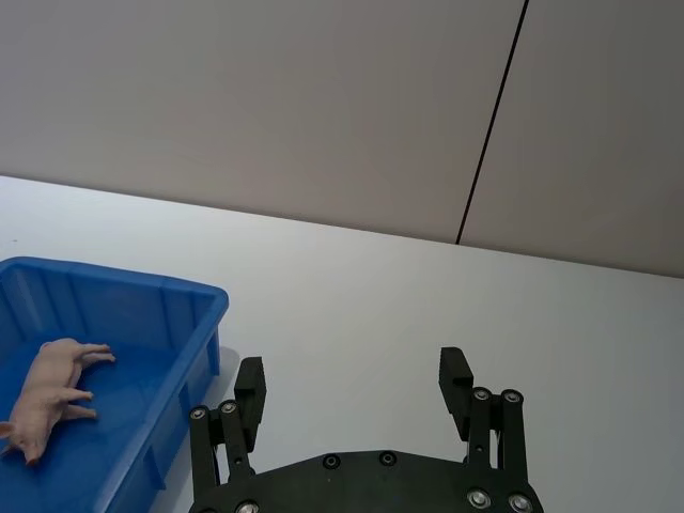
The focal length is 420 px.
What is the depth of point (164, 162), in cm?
55.6
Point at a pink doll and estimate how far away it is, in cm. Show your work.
Pixel: (48, 397)
Edges: (25, 382), (94, 418)
Span in pixels = sqrt((94 - 25)^2 + (418 - 382)^2) = 78 px
Physical span: about 5.1 cm
Depth = focal length * physical span / span in pixels = 420 * 5.1 / 78 = 27.5 cm
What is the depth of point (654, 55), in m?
0.41
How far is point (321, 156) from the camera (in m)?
0.52
